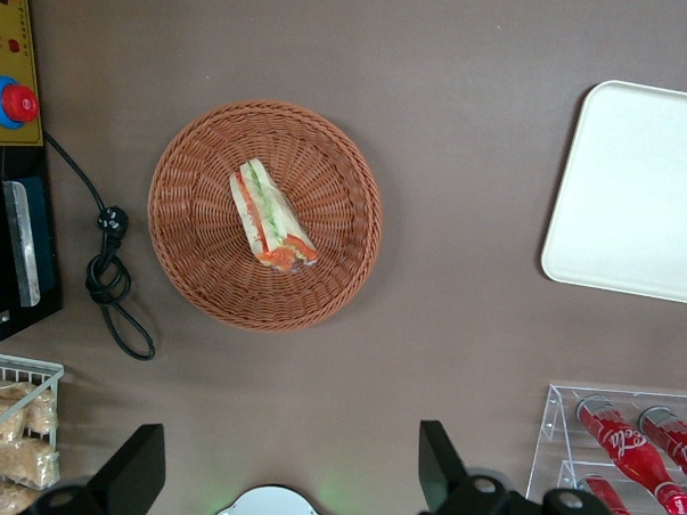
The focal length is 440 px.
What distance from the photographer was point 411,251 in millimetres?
612

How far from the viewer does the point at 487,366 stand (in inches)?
25.53

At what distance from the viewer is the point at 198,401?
685mm

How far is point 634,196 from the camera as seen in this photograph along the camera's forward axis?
576 mm

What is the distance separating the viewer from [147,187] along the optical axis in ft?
1.996

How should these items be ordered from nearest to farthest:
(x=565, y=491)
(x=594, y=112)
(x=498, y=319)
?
(x=565, y=491), (x=594, y=112), (x=498, y=319)

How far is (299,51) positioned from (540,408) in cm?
61.4

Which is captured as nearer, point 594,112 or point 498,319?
point 594,112

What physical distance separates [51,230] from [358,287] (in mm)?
434

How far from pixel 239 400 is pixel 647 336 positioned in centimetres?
61.2

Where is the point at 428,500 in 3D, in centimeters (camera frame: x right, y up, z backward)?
(2.5, -7.0, -12.7)

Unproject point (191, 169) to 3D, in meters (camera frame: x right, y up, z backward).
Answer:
(-0.196, 0.114, -0.575)

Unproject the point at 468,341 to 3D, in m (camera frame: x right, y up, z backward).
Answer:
(0.183, -0.122, -0.641)

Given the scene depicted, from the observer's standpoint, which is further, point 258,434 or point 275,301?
point 258,434

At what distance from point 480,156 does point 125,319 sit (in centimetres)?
55.4

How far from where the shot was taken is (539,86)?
21.73 inches

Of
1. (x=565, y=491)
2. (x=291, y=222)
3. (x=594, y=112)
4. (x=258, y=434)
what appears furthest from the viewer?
(x=258, y=434)

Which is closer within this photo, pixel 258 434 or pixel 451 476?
pixel 451 476

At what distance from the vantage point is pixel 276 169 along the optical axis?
1.903 ft

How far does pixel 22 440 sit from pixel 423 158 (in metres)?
0.697

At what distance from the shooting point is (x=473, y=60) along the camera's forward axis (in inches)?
21.62

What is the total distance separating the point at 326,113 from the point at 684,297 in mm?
559

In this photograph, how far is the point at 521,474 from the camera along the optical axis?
689 millimetres
